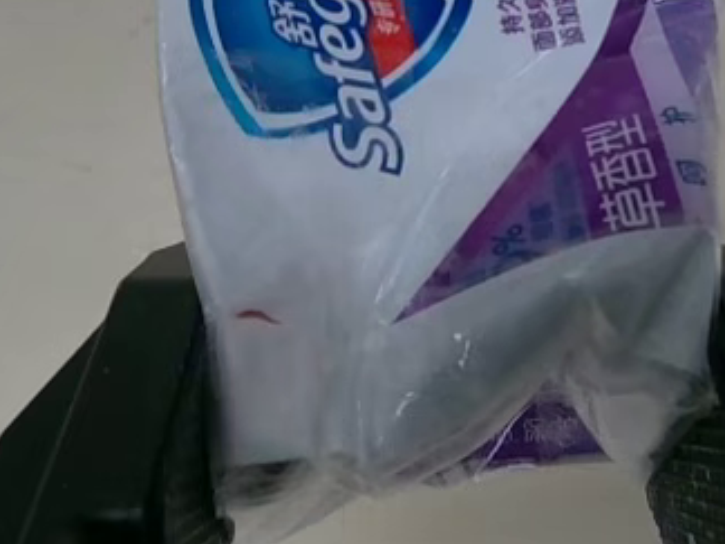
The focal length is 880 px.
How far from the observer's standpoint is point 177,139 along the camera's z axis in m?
0.075

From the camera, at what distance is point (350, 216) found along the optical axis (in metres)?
0.073

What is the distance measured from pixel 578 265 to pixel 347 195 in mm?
20

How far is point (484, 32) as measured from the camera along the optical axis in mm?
80

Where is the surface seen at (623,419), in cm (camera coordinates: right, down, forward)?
(2.3, 1.3, 7.9)

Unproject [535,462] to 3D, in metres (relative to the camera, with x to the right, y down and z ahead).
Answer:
(0.016, 0.017, 0.081)

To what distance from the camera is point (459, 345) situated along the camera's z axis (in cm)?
7.0

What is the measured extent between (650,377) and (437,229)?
2.1 centimetres

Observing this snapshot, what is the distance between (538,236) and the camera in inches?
2.82

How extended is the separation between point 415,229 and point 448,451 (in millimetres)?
18

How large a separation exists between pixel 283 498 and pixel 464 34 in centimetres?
4.5

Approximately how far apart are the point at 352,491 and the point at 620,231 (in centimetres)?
3.1

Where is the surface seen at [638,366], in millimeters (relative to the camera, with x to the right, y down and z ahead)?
(23, 8, 73)

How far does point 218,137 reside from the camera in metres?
0.075

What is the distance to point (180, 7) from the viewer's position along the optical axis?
0.264 feet

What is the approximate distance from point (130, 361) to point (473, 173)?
0.104ft

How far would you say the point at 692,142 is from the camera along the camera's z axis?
2.96 inches

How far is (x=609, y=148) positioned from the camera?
2.93 inches
